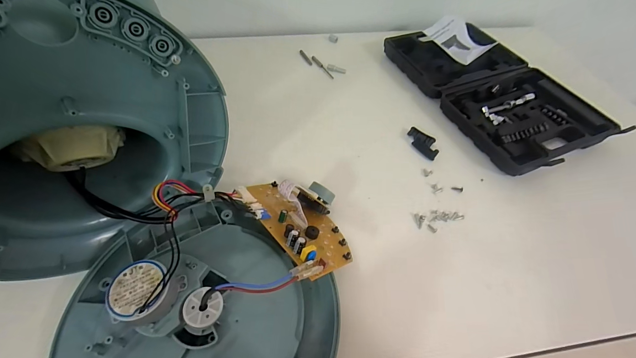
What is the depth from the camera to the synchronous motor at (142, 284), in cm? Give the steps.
Edge pixels: (106, 292), (178, 292)
Real span parallel to the image plane: about 6.2 cm
Span in the image = 178 - 106 = 72 px
Focal length: about 290 px
Distance from the camera = focal length * real span / span in the image = 290 * 6.2 / 72 = 25.0 cm
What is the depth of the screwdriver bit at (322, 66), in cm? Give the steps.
Edge pixels: (311, 56), (334, 78)
Real span parallel to the image plane: about 5.7 cm
Span in the image = sqrt((334 - 311)^2 + (78 - 56)^2) = 32 px
Distance from the camera = focal length * real span / span in the image = 290 * 5.7 / 32 = 51.7 cm
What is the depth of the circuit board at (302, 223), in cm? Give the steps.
Edge pixels: (271, 182), (331, 272)
Real span parallel to the image plane: about 11.6 cm
Span in the image = sqrt((331 - 271)^2 + (272 - 182)^2) = 108 px
Distance from the camera = focal length * real span / span in the image = 290 * 11.6 / 108 = 31.1 cm
